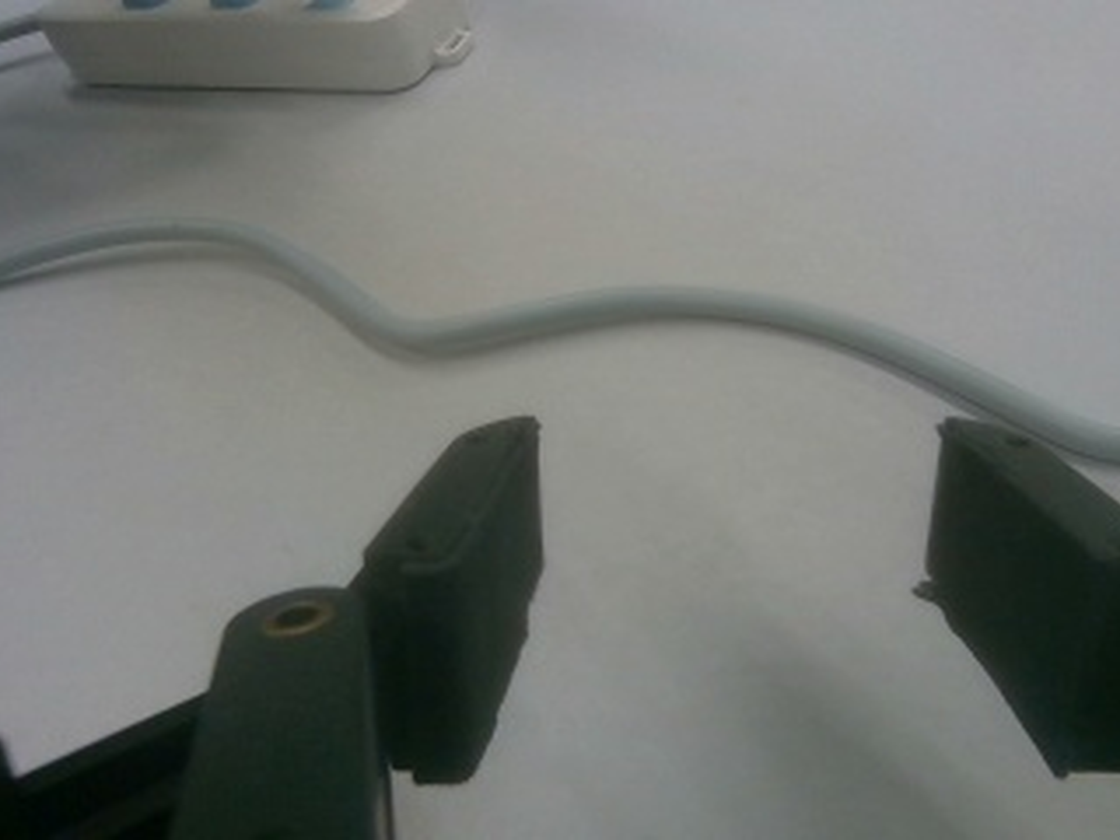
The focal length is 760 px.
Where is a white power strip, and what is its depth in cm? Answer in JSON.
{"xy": [292, 43], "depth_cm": 29.3}
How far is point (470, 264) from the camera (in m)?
0.219
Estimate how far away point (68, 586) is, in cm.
16.4
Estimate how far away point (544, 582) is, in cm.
15.6
